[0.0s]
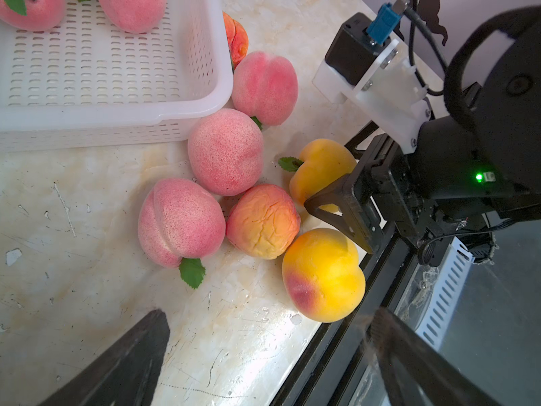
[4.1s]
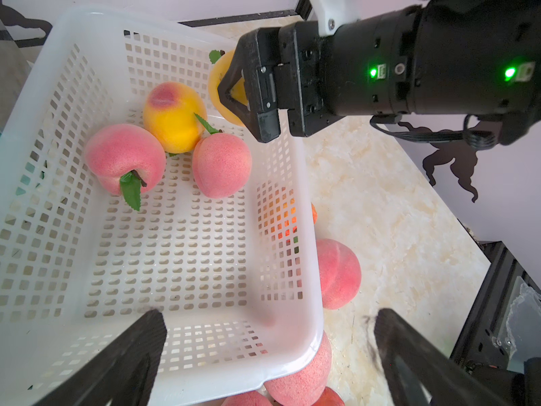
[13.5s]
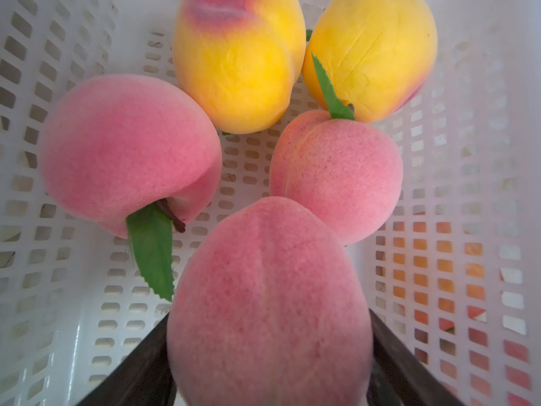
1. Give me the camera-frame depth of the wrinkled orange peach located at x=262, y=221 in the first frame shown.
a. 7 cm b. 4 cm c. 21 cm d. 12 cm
c
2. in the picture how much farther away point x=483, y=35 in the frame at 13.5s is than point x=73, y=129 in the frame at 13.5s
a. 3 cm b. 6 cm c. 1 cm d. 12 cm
b
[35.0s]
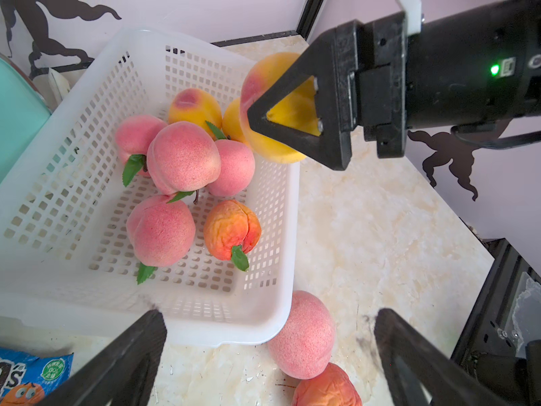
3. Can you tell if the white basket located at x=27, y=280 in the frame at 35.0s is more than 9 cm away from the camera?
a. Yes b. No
a
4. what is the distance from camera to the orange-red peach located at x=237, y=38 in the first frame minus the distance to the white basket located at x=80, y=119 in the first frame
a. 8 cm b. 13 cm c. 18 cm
b
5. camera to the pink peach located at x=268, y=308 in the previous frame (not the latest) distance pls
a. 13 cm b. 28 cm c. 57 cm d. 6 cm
d
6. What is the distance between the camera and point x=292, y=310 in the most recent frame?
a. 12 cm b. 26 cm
b
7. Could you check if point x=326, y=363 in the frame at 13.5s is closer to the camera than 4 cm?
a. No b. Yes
a
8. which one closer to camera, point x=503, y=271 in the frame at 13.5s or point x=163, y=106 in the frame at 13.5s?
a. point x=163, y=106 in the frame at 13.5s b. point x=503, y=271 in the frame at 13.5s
a
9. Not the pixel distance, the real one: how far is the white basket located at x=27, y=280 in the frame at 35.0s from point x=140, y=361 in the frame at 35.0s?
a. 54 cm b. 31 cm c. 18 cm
c
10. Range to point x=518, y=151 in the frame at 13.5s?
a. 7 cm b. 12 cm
b
